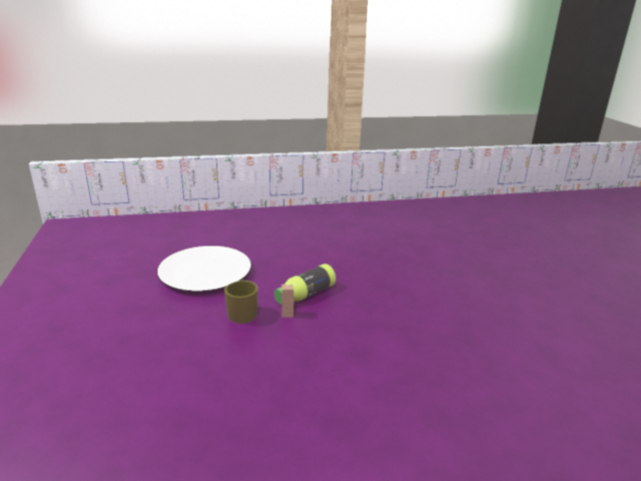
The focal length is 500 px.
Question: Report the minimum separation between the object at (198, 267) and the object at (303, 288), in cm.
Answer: 10.0 cm.

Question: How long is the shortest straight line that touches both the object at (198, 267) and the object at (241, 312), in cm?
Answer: 6.1 cm.

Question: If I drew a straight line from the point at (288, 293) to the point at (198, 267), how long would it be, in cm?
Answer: 28.4 cm.

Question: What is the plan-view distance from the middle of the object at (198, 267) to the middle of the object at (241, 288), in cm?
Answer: 18.9 cm.

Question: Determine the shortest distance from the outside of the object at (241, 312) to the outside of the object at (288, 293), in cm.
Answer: 4.5 cm.

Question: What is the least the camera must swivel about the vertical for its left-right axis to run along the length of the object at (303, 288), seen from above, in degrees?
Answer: 43 degrees.

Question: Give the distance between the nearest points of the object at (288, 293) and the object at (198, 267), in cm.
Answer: 13.1 cm.

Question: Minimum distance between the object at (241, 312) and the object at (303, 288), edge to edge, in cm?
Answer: 4.1 cm.

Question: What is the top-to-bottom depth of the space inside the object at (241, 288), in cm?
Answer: 5.1 cm.

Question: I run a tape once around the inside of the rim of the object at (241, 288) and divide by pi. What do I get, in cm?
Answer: 5.5 cm.

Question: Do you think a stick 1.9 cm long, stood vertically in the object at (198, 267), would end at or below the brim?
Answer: No.

